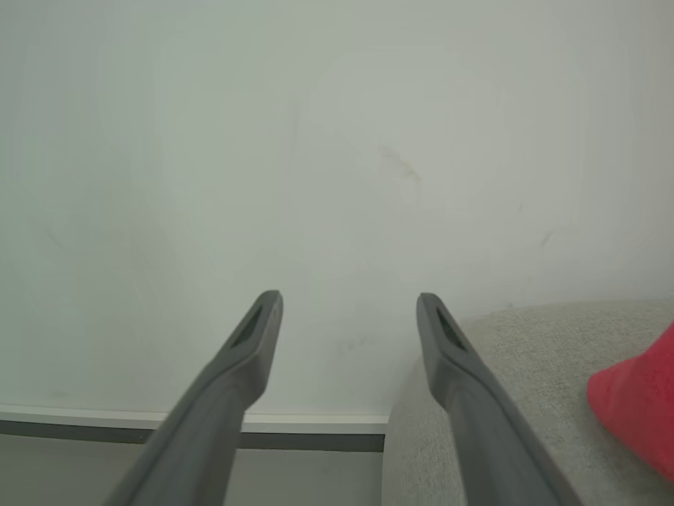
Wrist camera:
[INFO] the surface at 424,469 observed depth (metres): 0.189
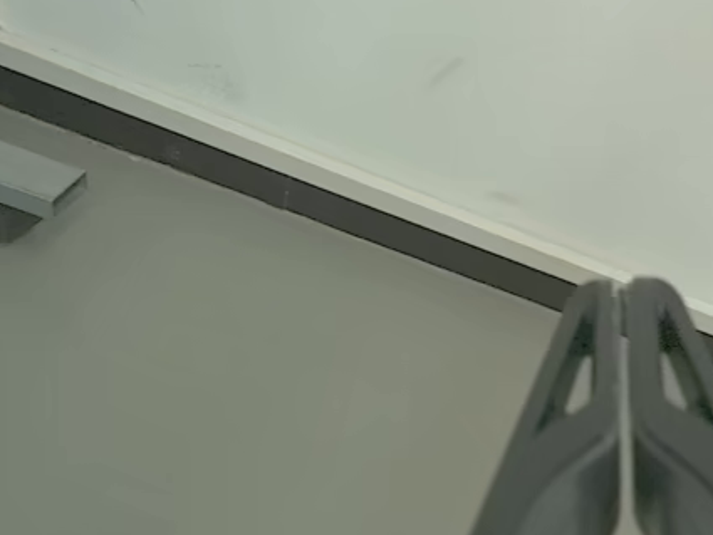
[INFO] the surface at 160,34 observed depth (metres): 0.735
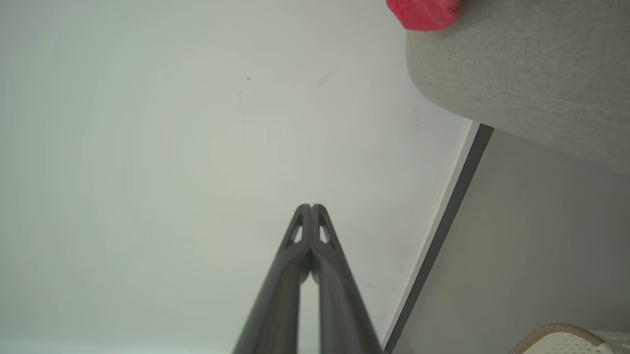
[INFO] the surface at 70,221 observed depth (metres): 0.609
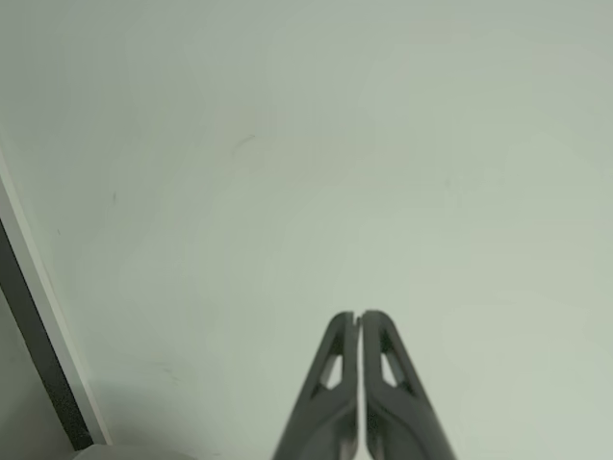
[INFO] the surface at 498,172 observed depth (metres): 0.558
